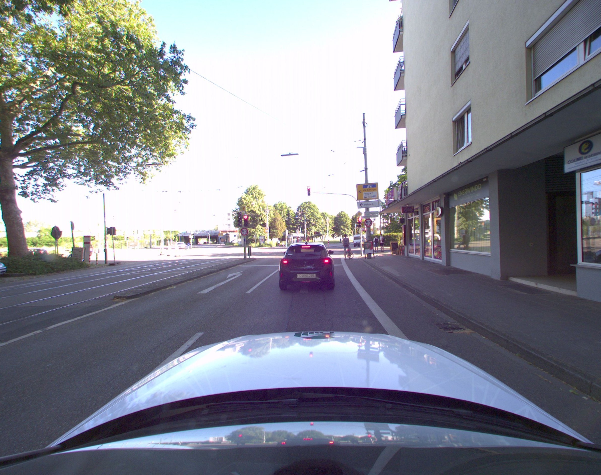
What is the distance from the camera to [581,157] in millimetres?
4418

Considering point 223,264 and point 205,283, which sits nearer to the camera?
point 205,283

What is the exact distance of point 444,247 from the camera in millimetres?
10357

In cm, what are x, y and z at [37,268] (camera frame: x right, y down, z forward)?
(-1446, 167, 1406)

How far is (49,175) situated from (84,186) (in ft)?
10.9

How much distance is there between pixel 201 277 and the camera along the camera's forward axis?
33.7 ft

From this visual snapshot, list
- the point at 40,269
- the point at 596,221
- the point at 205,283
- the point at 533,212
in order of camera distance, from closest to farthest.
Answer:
the point at 596,221, the point at 533,212, the point at 205,283, the point at 40,269

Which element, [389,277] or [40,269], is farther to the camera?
[40,269]

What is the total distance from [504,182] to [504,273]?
102 inches

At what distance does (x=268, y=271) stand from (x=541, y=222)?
394 inches

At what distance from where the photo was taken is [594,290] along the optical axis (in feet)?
14.3

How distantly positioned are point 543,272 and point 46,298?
14093mm

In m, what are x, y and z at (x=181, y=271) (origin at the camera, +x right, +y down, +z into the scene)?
(-6.03, 1.71, 12.69)

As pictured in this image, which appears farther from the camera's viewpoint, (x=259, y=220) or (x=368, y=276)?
(x=259, y=220)

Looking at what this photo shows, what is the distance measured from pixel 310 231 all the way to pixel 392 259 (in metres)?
61.6

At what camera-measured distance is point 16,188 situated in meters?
15.0

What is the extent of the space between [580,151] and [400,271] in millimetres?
5959

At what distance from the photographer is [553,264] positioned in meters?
6.78

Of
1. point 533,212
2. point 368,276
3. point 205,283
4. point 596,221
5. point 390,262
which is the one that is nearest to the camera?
point 596,221

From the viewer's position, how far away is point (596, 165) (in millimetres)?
4269

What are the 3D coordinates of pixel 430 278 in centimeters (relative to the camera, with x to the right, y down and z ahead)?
(419, 130, 757)

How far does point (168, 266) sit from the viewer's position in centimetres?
1580

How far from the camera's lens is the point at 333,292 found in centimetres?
697
